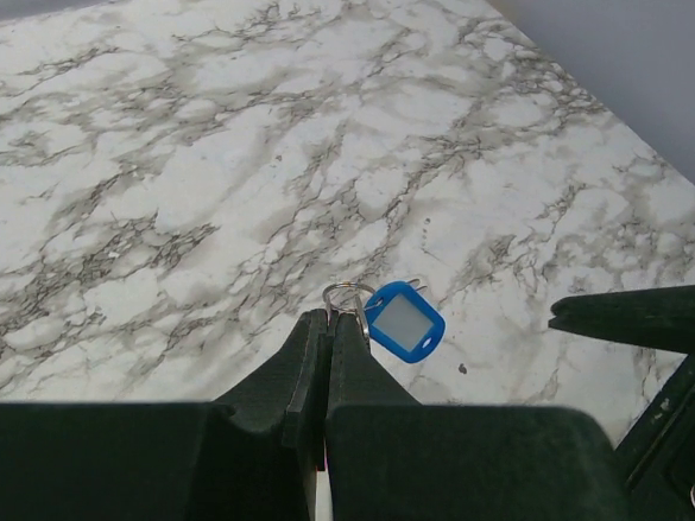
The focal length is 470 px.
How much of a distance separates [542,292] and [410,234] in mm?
148

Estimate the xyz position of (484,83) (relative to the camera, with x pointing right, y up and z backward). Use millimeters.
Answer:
(181, 235, -615)

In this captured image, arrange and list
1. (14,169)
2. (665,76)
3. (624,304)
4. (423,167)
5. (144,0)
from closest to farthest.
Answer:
(624,304)
(14,169)
(423,167)
(144,0)
(665,76)

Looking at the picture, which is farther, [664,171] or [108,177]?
[664,171]

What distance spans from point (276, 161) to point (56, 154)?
7.99 inches

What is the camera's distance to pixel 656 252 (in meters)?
0.537

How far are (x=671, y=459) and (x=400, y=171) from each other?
0.379 m

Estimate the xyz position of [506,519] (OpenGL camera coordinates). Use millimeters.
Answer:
(10, -16, -29)

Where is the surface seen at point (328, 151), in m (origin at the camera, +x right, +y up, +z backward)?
(-0.020, 0.117, -0.502)

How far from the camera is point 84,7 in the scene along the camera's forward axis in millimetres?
529

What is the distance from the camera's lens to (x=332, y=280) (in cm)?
43.0

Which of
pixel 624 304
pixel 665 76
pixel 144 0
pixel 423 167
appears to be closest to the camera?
pixel 624 304

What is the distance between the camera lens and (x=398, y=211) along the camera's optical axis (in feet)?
1.585

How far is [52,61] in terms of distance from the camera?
48.3 cm

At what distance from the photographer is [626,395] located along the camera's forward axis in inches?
17.25

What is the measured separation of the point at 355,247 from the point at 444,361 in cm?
13.5

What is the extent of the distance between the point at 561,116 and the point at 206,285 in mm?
507

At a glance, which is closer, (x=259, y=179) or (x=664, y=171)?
(x=259, y=179)

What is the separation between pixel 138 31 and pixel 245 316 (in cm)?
36.7

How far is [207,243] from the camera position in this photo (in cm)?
42.1

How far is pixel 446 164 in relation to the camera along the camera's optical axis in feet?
1.739

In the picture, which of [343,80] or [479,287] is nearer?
[479,287]

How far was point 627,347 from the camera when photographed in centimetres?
46.4
